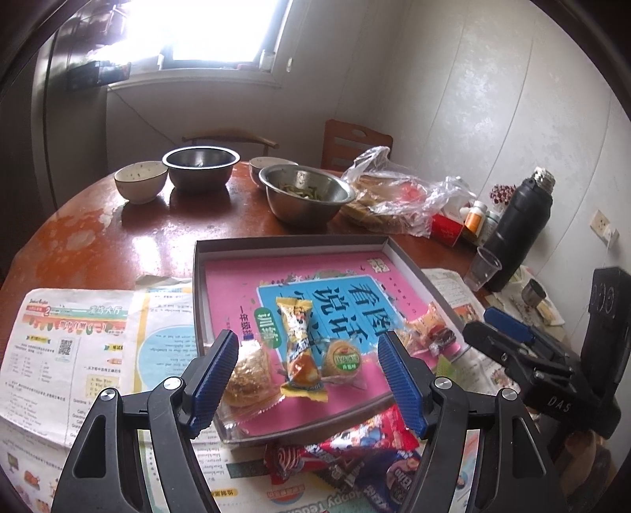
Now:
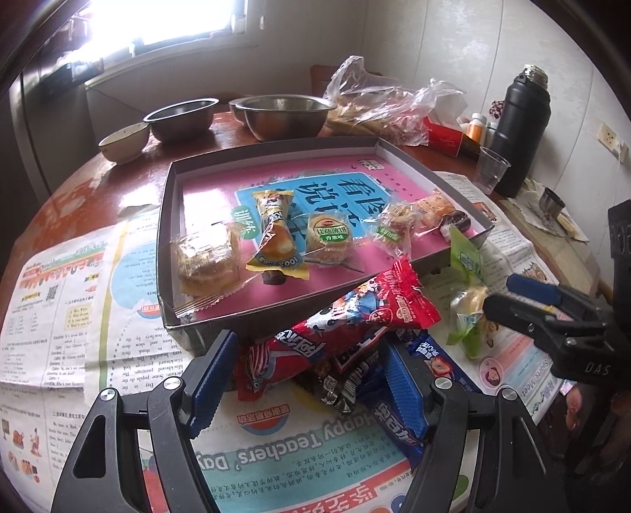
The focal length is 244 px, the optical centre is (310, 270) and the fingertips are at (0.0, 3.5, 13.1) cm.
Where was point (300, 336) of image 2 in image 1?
[325, 451]
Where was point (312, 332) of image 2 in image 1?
[334, 450]
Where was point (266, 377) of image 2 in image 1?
[294, 471]
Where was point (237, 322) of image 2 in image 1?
[274, 438]
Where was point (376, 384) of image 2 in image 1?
[368, 473]
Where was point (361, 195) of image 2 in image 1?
[368, 305]
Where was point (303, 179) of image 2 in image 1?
[319, 282]
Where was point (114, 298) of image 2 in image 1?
[144, 382]
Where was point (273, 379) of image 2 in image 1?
[298, 472]
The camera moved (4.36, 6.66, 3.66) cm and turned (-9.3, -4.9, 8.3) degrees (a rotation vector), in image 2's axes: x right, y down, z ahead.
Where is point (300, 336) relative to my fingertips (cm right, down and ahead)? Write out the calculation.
Match in image 1: (325, 451)
Lens distortion: too large to triangulate
Depth ≈ 11.4 cm
Right of the camera = (x - centre x) * depth / focal length = (300 - 310) * 11.4 / 244 = -0.5 cm
Down from the camera = (y - centre y) * depth / focal length = (336 - 270) * 11.4 / 244 = 3.1 cm
From the fingertips = (right, down, depth) - fingertips = (-0.5, 3.1, 11.4) - (0.0, 3.5, 13.1) = (-0.5, -0.4, -1.7) cm
If I closed now, would that point be between the fingertips? yes
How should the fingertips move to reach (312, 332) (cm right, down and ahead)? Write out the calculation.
Match in image 1: (334, 450)
Lens distortion: too large to triangulate
Depth ≈ 11.2 cm
Right of the camera = (x - centre x) * depth / focal length = (312 - 310) * 11.2 / 244 = 0.1 cm
Down from the camera = (y - centre y) * depth / focal length = (332 - 270) * 11.2 / 244 = 2.8 cm
From the fingertips = (right, down, depth) - fingertips = (0.1, 2.8, 11.2) - (0.0, 3.5, 13.1) = (0.1, -0.7, -1.9) cm
If I closed now, would that point be between the fingertips? maybe
